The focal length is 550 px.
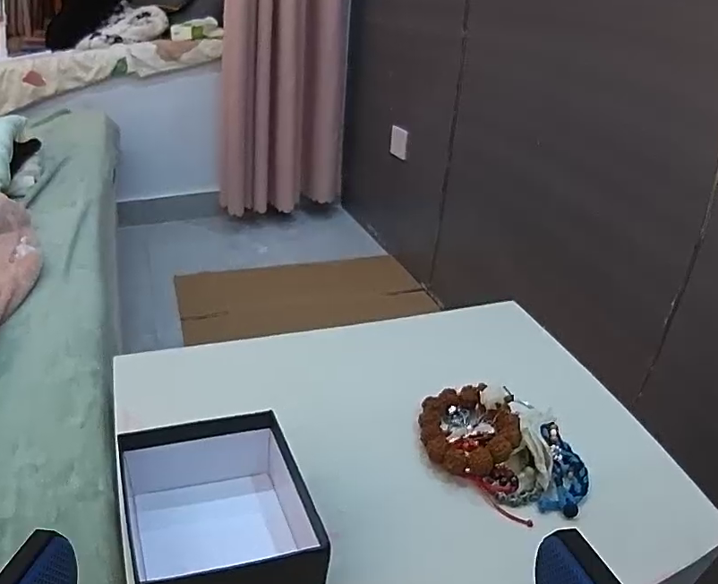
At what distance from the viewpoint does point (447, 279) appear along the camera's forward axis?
4.733 ft

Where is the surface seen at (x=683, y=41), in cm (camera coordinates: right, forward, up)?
(50.1, 68.0, 39.9)

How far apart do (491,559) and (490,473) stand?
0.238 ft

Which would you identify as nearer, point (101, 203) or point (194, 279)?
point (101, 203)

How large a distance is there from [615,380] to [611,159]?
1.267 feet

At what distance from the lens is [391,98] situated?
1605mm

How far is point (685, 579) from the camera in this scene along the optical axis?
32.9cm

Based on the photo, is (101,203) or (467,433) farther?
(101,203)

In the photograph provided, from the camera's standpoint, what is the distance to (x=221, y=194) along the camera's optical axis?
72.45 inches

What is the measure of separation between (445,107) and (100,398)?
1160 mm

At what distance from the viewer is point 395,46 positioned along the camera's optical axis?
5.011 feet

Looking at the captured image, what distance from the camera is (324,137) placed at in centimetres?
184.3

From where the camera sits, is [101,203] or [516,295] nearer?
[101,203]

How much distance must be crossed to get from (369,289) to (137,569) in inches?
52.34

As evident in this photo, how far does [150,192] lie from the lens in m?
1.83

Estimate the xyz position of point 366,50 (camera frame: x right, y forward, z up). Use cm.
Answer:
(4.0, 171.0, 80.3)

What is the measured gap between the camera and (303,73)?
5.587ft
